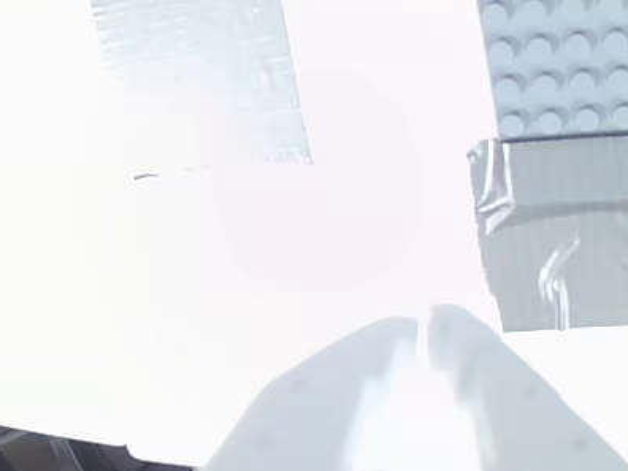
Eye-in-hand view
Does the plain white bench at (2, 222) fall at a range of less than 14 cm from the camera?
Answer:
no
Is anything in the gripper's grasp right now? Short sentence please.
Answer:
No, the gripper isn't holding anything.
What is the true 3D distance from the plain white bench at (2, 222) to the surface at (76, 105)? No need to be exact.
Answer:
6 cm
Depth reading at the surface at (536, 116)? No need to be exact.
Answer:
18 cm
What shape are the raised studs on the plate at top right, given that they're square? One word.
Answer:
Round
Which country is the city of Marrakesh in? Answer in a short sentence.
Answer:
Marrakesh is in Morocco.
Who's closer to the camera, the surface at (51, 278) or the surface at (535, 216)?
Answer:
the surface at (535, 216)
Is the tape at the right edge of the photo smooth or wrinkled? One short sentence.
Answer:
It's wrinkled, with shiny creases near its left side.
